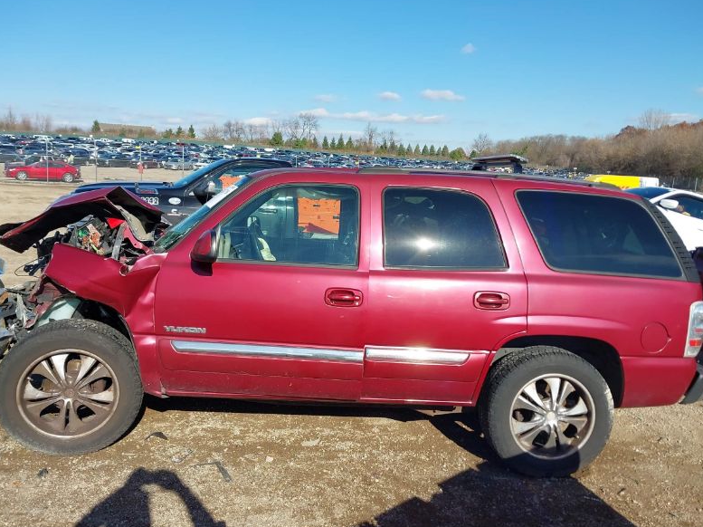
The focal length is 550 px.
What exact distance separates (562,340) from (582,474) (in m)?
0.90

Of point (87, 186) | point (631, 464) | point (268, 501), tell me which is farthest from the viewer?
point (87, 186)

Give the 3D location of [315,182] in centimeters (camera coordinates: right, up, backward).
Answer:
(-24, 54, -367)

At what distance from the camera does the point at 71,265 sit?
346 centimetres

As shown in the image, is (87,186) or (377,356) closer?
(377,356)

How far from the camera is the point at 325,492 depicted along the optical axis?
129 inches

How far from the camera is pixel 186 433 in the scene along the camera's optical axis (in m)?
3.88

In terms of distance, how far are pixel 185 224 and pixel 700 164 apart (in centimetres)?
5601

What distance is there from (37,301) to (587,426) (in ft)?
12.7

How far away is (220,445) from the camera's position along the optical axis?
147 inches

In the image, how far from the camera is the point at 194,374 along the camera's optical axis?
11.5ft

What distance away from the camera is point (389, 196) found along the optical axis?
141 inches

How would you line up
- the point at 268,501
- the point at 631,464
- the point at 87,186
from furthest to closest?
the point at 87,186 → the point at 631,464 → the point at 268,501

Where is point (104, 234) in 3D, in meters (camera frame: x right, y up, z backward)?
(-2.04, 0.24, -4.57)

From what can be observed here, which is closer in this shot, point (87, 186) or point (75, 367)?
point (75, 367)

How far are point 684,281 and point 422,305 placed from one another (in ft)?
5.59

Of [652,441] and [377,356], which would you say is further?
[652,441]

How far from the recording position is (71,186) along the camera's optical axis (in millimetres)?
25676

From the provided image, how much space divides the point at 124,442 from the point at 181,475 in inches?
24.1

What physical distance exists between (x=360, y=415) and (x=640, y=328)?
2.07 meters

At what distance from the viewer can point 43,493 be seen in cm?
313

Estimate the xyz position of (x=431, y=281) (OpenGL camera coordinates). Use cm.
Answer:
(49, -11, -340)

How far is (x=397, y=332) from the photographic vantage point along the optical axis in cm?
340
